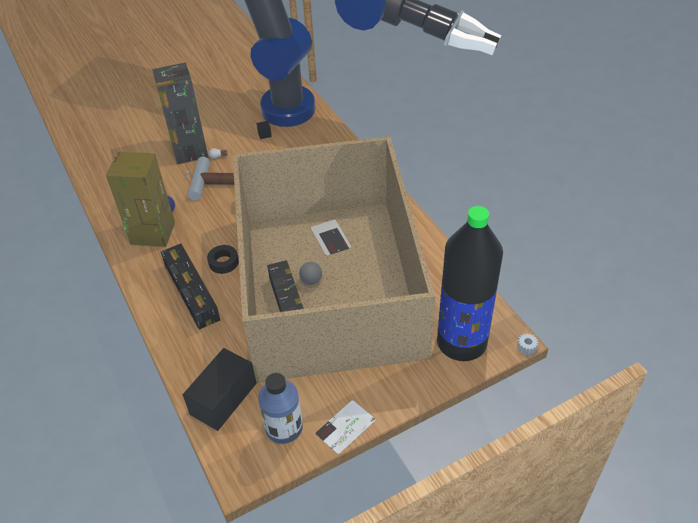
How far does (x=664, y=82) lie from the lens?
293.8cm

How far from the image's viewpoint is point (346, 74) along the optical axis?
3044 millimetres

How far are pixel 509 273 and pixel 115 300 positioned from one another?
1192 mm

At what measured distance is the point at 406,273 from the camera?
1411 millimetres

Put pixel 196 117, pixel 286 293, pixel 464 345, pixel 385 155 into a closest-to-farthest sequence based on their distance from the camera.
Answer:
pixel 464 345 → pixel 286 293 → pixel 385 155 → pixel 196 117

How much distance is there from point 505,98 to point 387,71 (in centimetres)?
48.4

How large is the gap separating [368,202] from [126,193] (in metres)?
0.47

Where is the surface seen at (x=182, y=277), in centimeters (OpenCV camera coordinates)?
(-30.5, 3.0, 140.0)

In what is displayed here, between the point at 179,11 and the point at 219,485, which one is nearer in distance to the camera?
the point at 219,485

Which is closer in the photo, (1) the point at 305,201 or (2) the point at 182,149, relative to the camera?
(1) the point at 305,201

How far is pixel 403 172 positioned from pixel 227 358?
1516 mm

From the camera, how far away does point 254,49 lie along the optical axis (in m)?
1.64

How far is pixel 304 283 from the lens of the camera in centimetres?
143.1

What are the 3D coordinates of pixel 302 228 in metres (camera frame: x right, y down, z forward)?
(-0.093, -0.066, 1.529)

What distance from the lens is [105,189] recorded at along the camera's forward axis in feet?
5.35

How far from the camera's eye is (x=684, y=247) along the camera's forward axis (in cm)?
236.2

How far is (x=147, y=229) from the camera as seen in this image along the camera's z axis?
147.7 centimetres
